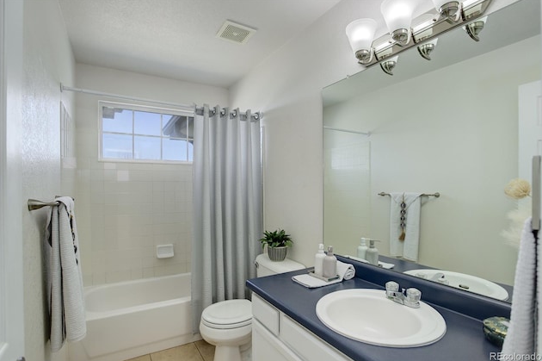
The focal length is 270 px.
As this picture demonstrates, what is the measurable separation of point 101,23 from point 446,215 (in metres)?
2.56

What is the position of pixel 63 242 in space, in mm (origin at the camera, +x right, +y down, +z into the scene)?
(-959, 286, 1251)

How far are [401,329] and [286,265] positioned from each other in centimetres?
99

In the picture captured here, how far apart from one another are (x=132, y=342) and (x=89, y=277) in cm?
95

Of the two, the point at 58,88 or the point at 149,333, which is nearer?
the point at 58,88

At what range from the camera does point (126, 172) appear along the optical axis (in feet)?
9.45

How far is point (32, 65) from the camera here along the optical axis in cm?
110

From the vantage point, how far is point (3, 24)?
0.64m

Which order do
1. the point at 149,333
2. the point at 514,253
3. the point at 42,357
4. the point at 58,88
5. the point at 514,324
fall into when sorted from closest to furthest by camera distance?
1. the point at 514,324
2. the point at 514,253
3. the point at 42,357
4. the point at 58,88
5. the point at 149,333

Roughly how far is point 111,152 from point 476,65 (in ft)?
10.1

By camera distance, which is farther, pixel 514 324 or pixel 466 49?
pixel 466 49

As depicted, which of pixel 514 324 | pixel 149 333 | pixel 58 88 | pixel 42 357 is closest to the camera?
pixel 514 324

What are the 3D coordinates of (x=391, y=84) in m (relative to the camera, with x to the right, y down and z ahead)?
(0.64, -0.51, 1.45)

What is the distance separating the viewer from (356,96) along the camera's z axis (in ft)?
5.37

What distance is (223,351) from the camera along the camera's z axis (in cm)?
192

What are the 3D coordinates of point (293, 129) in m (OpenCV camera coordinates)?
(0.18, -0.41, 2.18)

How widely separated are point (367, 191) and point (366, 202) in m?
0.07

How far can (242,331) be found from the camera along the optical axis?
1.90 metres

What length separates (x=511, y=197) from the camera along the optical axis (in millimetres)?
1020

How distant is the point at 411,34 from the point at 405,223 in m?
0.92

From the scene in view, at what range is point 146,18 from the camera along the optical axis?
1.94 m

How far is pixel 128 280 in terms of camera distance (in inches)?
112

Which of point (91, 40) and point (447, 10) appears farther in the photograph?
point (91, 40)
